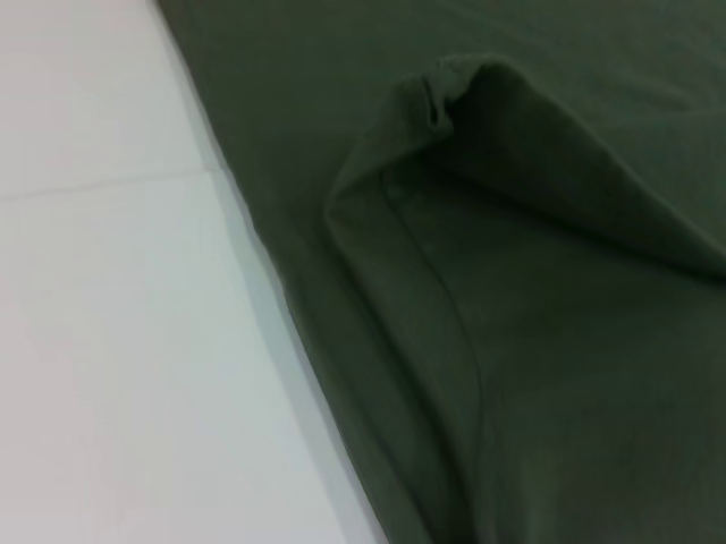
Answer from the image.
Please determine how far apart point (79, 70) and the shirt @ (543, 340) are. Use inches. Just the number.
9.2
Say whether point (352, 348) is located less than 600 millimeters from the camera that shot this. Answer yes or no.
Yes
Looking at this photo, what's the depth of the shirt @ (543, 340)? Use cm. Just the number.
25.2
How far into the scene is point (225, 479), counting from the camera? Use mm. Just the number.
208
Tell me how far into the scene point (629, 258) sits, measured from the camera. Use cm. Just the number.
28.0
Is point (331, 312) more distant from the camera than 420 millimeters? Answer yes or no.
No
